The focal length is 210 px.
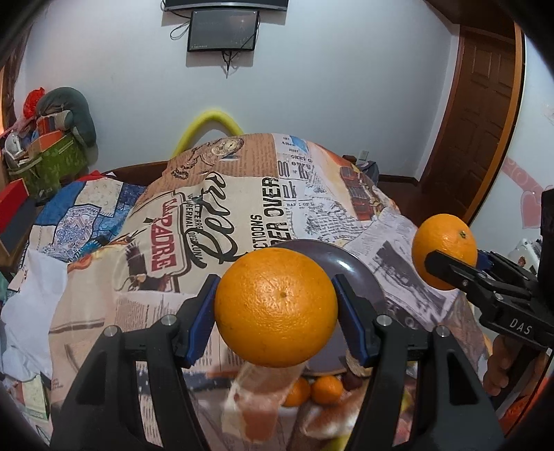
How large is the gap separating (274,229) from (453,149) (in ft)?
7.05

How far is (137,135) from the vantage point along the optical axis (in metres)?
1.13

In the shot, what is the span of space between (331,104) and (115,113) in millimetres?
1537

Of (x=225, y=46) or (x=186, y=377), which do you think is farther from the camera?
(x=225, y=46)

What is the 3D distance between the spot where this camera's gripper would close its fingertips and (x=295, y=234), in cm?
27.0

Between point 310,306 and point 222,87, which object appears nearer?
point 310,306

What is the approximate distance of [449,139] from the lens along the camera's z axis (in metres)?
1.48

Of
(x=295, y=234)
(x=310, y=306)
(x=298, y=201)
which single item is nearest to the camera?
(x=310, y=306)

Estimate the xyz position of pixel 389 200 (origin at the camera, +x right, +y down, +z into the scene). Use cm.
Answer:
(34.2, -7.2, 59.0)

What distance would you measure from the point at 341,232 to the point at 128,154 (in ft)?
4.96

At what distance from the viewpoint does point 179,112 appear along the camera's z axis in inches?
44.76

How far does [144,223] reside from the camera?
401 mm

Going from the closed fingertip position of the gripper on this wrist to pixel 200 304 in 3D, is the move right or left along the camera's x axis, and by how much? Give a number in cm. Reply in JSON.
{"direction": "left", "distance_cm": 3.4}

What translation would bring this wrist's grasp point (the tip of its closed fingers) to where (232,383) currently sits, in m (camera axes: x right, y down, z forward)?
(-0.045, 0.125, 0.036)

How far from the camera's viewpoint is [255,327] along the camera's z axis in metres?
0.08

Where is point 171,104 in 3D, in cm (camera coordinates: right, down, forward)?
(-67.8, -76.4, 108.4)

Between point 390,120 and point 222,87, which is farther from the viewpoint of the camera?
point 390,120

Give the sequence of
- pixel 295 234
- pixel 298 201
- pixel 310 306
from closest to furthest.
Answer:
1. pixel 310 306
2. pixel 295 234
3. pixel 298 201

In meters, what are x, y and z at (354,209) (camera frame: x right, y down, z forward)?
(0.174, -0.033, 0.460)

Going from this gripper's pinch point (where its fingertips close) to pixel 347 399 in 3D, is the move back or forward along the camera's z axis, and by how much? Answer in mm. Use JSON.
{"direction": "forward", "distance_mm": 26}

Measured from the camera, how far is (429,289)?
0.988ft

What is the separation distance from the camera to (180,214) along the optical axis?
1.172 feet

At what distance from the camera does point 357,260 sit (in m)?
0.30

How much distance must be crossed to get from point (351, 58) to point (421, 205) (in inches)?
59.11

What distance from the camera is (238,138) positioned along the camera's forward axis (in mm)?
599

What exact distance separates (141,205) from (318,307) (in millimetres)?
533

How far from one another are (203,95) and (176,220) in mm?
1151
